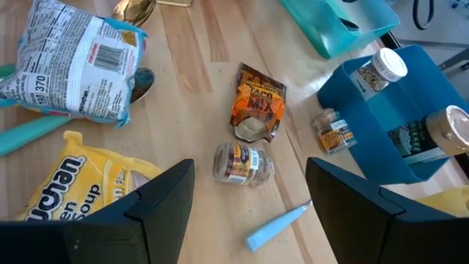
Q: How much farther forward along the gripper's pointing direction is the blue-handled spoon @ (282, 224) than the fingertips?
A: 113 millimetres
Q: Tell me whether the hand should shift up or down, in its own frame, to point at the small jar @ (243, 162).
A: down
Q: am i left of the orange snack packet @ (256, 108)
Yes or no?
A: yes
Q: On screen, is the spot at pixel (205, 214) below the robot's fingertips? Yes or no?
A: yes
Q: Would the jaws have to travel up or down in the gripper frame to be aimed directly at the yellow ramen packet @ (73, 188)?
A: down
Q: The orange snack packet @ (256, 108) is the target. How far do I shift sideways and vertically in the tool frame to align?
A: 17 millimetres to the right and 23 millimetres down
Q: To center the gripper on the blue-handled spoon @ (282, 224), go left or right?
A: right
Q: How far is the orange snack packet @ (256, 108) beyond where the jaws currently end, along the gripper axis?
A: 187 millimetres
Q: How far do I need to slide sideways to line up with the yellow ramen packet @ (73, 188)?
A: 129 millimetres to the left
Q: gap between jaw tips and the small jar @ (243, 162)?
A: 132 millimetres
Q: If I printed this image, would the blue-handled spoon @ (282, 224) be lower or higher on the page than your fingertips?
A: lower
